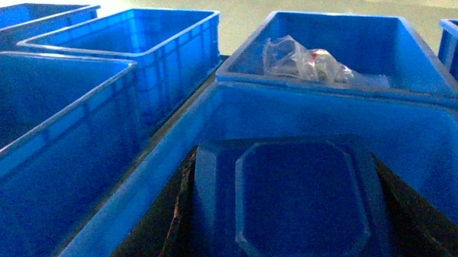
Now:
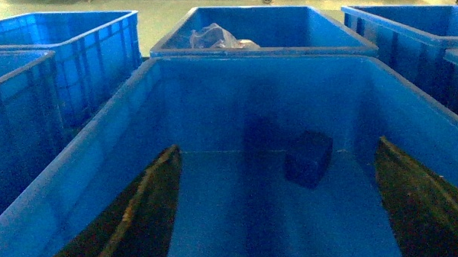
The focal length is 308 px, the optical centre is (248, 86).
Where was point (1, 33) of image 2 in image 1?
[107, 27]
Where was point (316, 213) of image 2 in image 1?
out of view
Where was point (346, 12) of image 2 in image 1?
[446, 29]
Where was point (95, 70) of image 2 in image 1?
[174, 73]
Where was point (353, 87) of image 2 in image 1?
[428, 140]
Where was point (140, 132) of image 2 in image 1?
hidden
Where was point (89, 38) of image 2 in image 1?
[170, 45]
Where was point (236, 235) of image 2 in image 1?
out of view
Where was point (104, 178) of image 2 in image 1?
hidden
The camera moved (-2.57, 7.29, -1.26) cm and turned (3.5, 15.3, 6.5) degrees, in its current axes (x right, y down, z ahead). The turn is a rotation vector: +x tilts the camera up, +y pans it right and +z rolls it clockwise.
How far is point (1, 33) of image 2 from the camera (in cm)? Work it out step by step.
Match in image 1: (107, 27)
Lens distortion: small
With the camera's turn undone = (107, 27) rotated by (-3.5, -15.3, -6.5) degrees = (-14, 62)
Disparity in y = 62 - 33 = 29 px
Pixels from centre = 62 - 86 = -24 px
Depth = (focal length × move down - pixels from centre × move ahead) / disparity = (308 × 7.29 - (-24) × (-1.26)) / 29 = (2245.32 - 30.24) / 29 = 2215.08 / 29 = 76.4 cm
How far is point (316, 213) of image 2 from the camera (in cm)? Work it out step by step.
Match in image 1: out of view, so can't triangulate
Depth ≈ 37.5 cm
